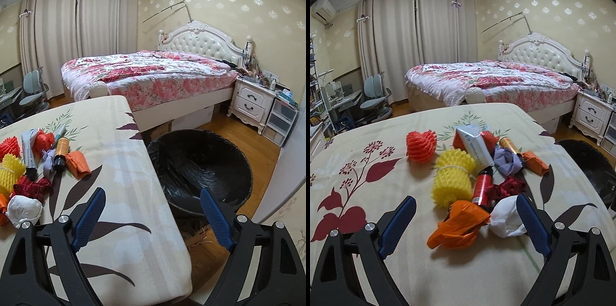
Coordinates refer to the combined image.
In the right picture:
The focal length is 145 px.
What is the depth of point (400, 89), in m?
2.416
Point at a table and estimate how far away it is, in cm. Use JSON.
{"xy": [358, 145], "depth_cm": 32.2}
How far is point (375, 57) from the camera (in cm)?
174.6
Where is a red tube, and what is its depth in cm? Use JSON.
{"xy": [482, 188], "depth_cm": 17.6}
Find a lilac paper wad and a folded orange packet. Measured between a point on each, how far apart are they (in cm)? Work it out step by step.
Lilac paper wad: pixel (506, 160), depth ≈ 21.9 cm
Folded orange packet: pixel (535, 162), depth ≈ 21.8 cm
Difference in the image plane ≈ 5.1 cm
Depth difference = 21.9 − 21.8 = 0.1 cm
Distance = √(difference in the image plane² + depth difference²) = √(5.1² + 0.1²) = 5.1 cm
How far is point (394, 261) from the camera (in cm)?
12.3
